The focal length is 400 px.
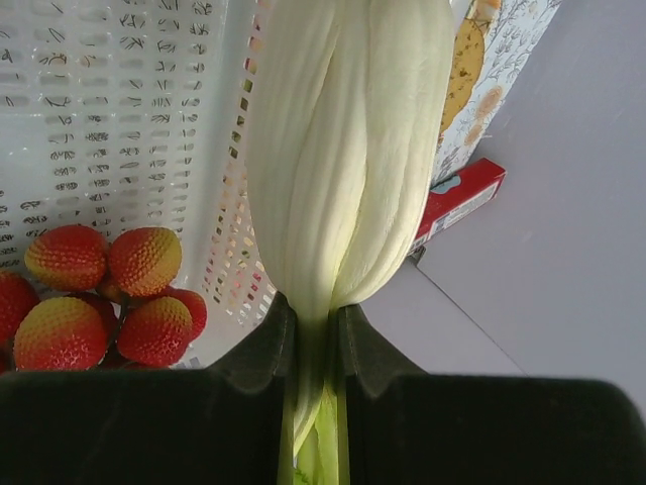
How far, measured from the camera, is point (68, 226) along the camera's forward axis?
0.696ft

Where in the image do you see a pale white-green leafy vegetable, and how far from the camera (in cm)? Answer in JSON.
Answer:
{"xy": [343, 140], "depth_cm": 10.3}

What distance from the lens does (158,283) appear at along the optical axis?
0.696 feet

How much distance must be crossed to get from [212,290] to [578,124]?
0.42 metres

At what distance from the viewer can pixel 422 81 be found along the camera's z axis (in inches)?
4.13

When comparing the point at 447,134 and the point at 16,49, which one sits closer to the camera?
the point at 16,49

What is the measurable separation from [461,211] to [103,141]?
16.05 inches

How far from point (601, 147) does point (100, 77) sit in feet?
1.52

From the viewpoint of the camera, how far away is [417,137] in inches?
4.30

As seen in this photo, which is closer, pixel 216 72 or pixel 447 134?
pixel 216 72

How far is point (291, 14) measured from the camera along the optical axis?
0.10 metres

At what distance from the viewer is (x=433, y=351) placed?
0.56 metres

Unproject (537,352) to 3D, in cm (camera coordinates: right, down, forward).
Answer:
(29.5, 14.5, 54.2)

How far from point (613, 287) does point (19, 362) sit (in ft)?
1.77

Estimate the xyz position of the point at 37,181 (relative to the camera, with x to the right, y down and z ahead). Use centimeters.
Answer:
(-14.3, -3.3, 19.6)

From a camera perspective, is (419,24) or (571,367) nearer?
(419,24)

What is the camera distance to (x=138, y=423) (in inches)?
1.23

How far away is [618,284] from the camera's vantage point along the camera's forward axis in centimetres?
44.2
